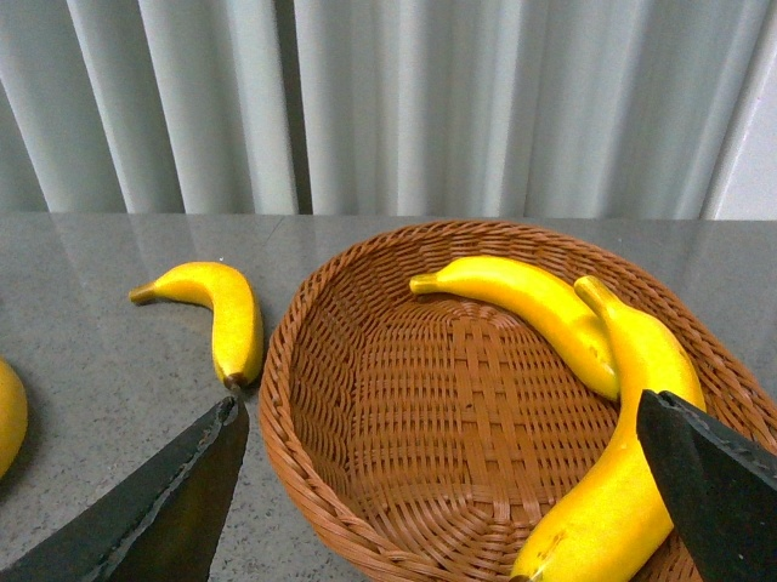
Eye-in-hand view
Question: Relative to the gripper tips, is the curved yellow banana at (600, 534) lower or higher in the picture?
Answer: Lower.

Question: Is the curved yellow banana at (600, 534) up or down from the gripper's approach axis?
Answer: Down.

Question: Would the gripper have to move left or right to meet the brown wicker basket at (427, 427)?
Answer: Right.

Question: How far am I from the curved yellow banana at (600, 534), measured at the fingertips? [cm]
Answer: 13.5cm.

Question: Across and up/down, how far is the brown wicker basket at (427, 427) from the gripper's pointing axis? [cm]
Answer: Right: 1.5cm, down: 14.7cm.

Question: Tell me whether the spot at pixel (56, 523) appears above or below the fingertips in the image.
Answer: Below.

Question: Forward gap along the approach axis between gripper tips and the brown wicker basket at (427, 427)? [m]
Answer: 0.139m.

